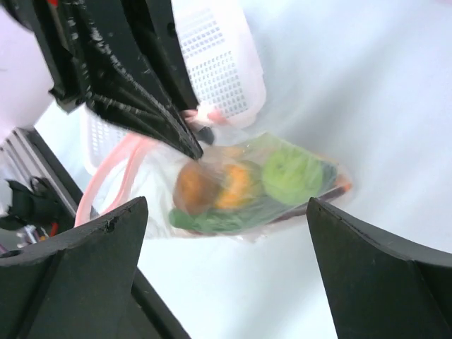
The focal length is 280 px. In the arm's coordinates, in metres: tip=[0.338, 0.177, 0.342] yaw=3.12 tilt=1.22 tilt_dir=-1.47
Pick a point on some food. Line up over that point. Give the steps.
Food: pixel (292, 173)
Spot straight below the gripper: (294, 236)
Gap right in the image ≈ 0.021 m
Gap up in the image ≈ 0.056 m
Image right, in the arm's axes = (cos(yaw), sin(yaw)) = (cos(3.12), sin(3.12)) = (-1.000, 0.022)
Image up, in the arm's axes = (-sin(yaw), cos(yaw)) = (-0.022, -1.000)
Move = gap right · image right + gap up · image up = 0.021 · (-1.000, 0.022) + 0.056 · (-0.022, -1.000) = (-0.022, -0.056) m
New position = tip + move = (0.338, 0.177) + (-0.022, -0.056) = (0.316, 0.121) m
Length of the move = √((-0.022)² + (-0.056)²) = 0.060 m
Lined up before the move (within 0.02 m)? 0.060 ≥ 0.02, so no
